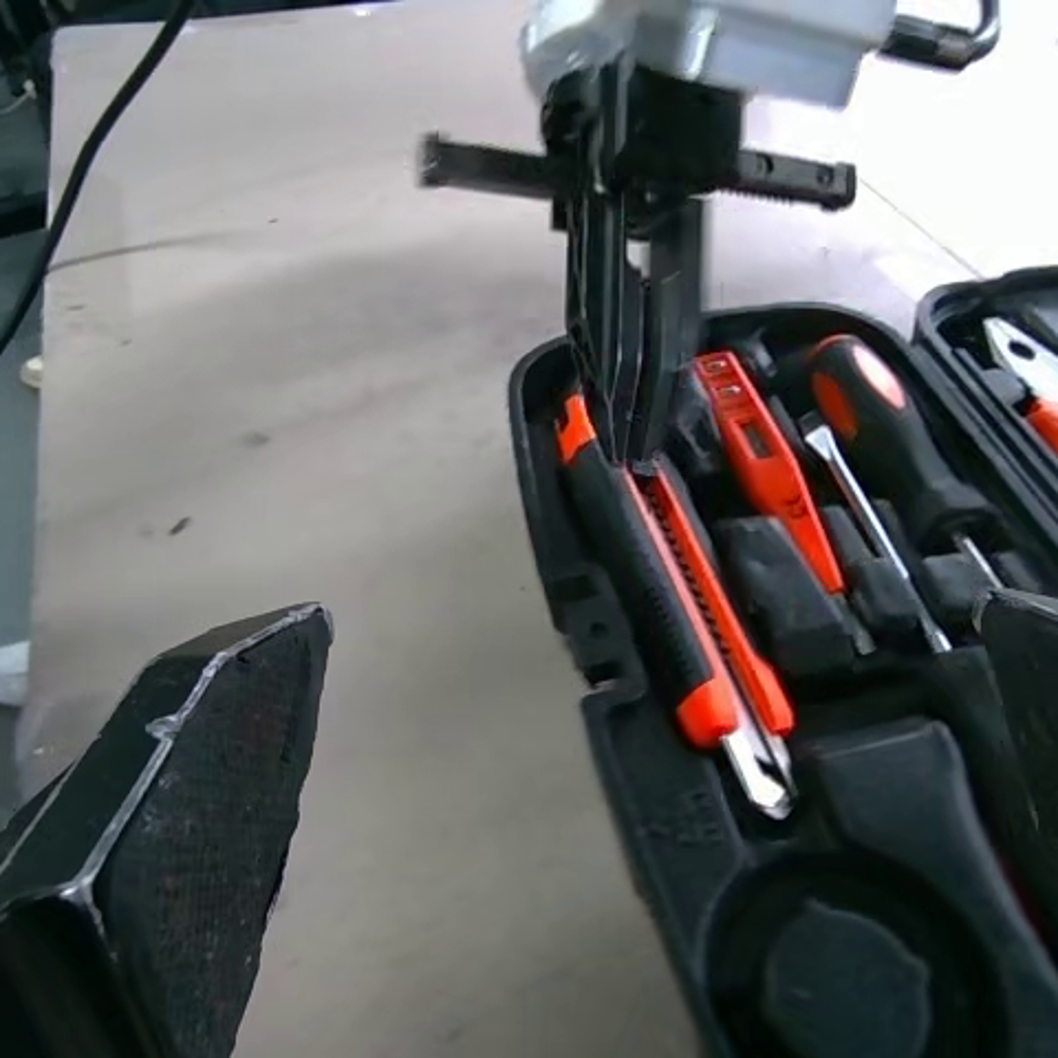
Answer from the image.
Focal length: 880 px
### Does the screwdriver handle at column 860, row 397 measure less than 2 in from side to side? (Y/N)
Y

